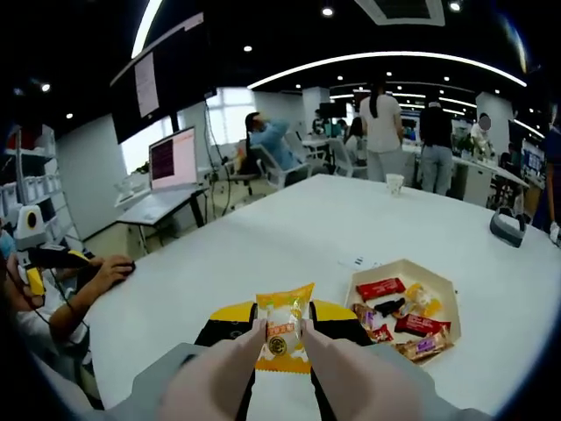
Tell me the distance from the viewpoint to the paper cup at (394, 184). (in cm) Just the number.
62.2
Depth reading at the laptop at (171, 171)? (in cm) Just the number.
65.5
How far is the spot at (401, 155) away from the paper cup at (394, 184)? (in cm) Just the number.
114.1
Estimate how far from the lens the spot at (164, 218) is. (in cm) Just the number.
48.3
